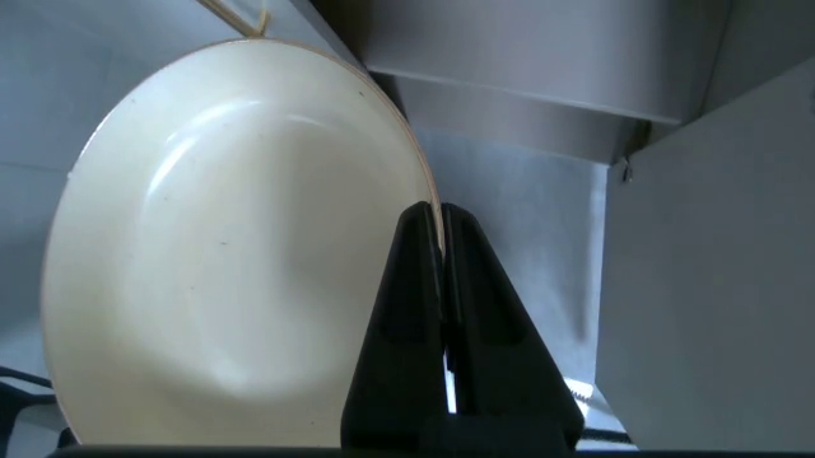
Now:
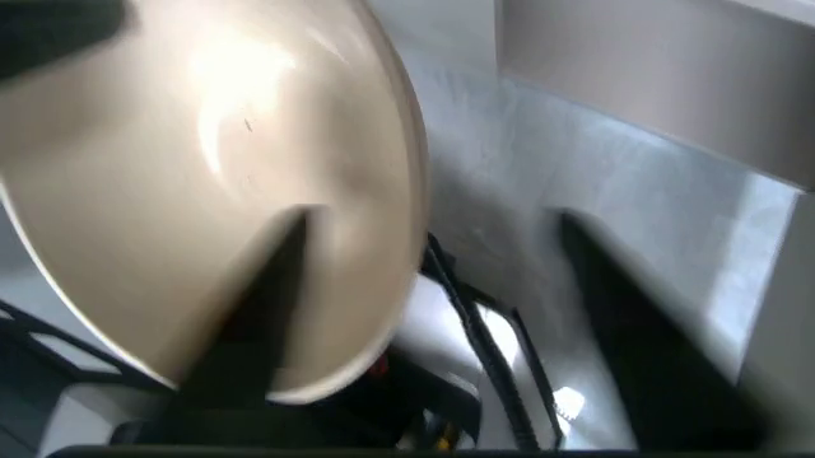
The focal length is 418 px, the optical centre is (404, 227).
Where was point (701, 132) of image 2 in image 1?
[539, 140]
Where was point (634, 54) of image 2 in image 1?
[485, 98]
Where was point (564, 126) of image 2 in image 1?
[464, 151]
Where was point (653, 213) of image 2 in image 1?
[538, 199]
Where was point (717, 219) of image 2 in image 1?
[581, 194]
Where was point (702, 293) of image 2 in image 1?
[584, 248]
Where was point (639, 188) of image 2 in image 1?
[524, 184]
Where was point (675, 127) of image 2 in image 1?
[522, 140]
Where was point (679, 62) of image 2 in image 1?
[514, 98]
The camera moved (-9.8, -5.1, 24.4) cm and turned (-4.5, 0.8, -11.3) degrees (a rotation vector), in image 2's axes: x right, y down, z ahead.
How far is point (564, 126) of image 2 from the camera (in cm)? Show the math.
Match in image 1: (464, 151)
Lens distortion: small
Without the rotation = (464, 151) rotated by (4.5, -0.8, 11.3) degrees = (476, 130)
Shift in x = 476 - 564 = -88 px
Pixels from centre = 476 - 404 = 72 px
Depth = (focal length × move right - pixels from centre × move ahead) / shift = (418 × (-9.8) - 72 × 24.4) / (-88) = (-4096.4 - 1756.8) / (-88) = -5853.2 / (-88) = 66.5 cm
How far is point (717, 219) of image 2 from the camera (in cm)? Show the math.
Match in image 1: (581, 194)
Lens distortion: small
Without the rotation = (581, 194) rotated by (4.5, -0.8, 11.3) degrees = (581, 196)
Shift in x = 581 - 717 = -136 px
Pixels from centre = 581 - 404 = 177 px
Depth = (focal length × move right - pixels from centre × move ahead) / shift = (418 × (-9.8) - 177 × 24.4) / (-136) = (-4096.4 - 4318.8) / (-136) = -8415.2 / (-136) = 61.9 cm
